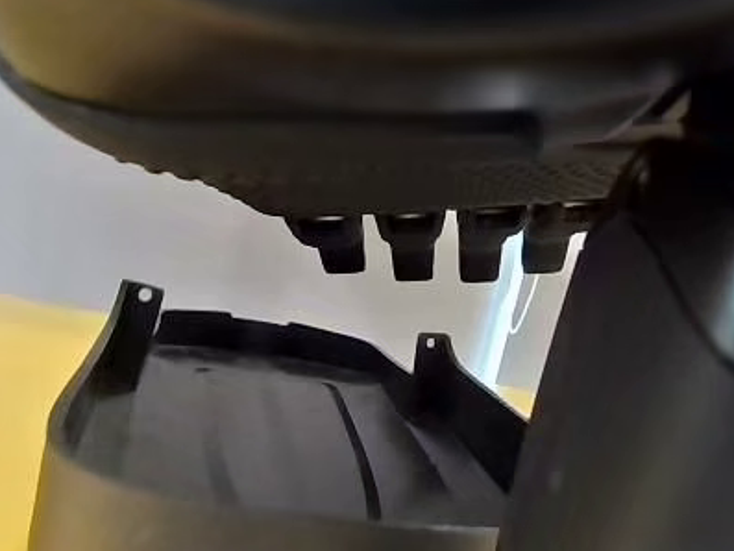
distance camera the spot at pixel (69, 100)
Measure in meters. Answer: The depth is 0.068 meters.
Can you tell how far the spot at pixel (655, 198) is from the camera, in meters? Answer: 0.061 meters or so.
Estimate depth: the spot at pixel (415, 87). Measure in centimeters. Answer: Looks like 5.7 centimeters.
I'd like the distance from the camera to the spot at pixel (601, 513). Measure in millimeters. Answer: Around 64 millimeters.
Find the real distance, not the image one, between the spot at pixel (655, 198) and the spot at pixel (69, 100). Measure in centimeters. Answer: Somewhere around 6.9 centimeters.
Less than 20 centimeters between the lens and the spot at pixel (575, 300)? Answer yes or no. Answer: Yes
